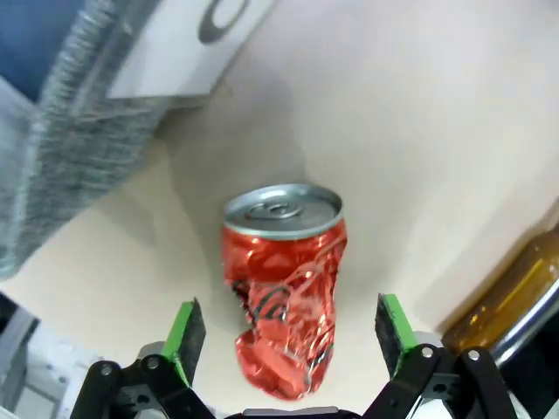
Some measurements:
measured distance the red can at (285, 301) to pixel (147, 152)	93 millimeters
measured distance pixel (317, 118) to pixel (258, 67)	35 millimeters
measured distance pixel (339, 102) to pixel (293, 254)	73 millimeters
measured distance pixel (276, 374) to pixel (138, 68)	156 millimeters
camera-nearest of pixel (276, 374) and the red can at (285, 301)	The red can at (285, 301)
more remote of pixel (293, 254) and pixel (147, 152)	Pixel (147, 152)
